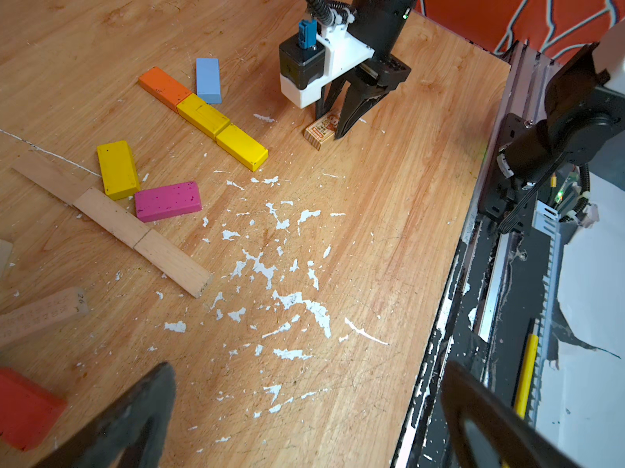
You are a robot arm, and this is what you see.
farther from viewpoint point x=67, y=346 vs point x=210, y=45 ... Point x=210, y=45.
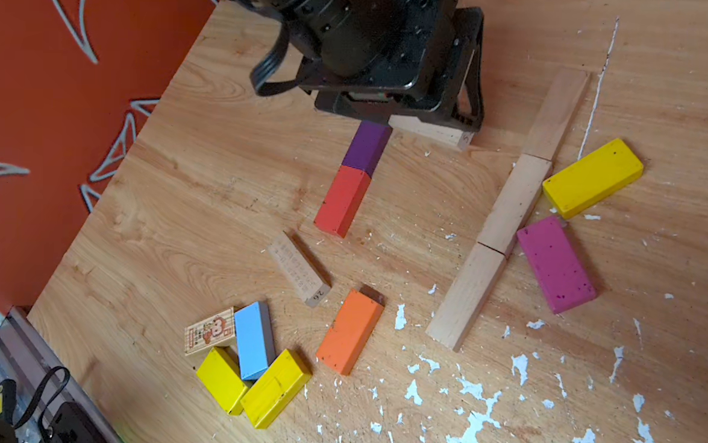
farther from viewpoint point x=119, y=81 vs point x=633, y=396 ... Point x=119, y=81.
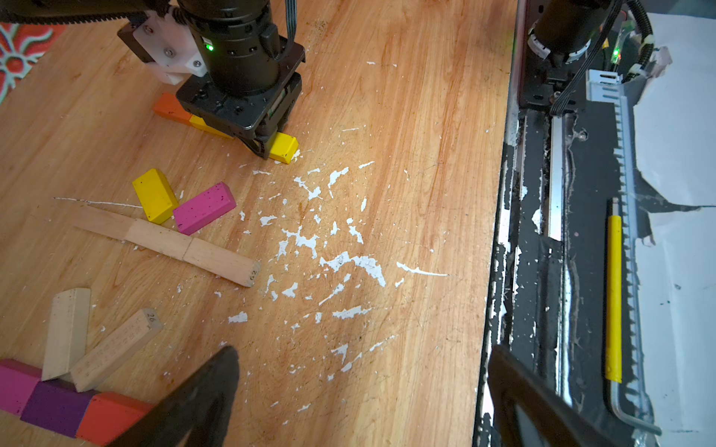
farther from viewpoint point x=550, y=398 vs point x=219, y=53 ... Point x=219, y=53.
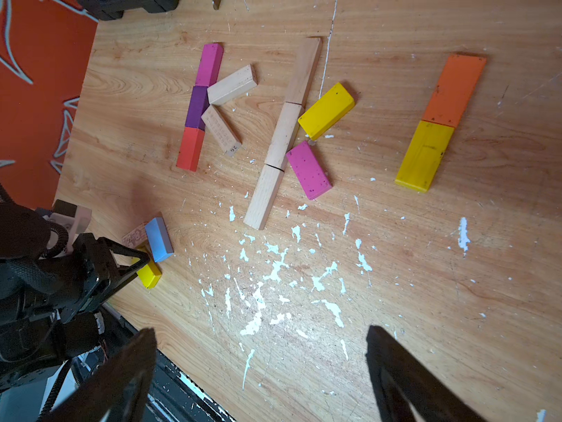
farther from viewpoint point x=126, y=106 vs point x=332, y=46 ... Point x=126, y=106.
